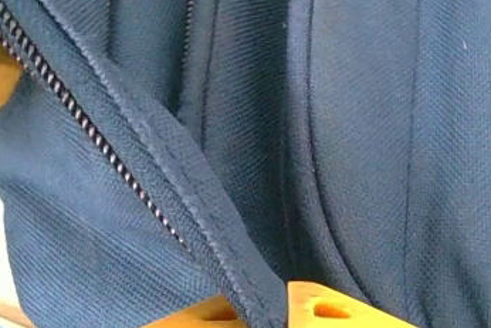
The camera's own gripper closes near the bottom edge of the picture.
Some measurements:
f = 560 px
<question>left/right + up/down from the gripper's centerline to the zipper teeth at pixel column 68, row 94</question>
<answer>Left: 0.030 metres, then up: 0.039 metres</answer>
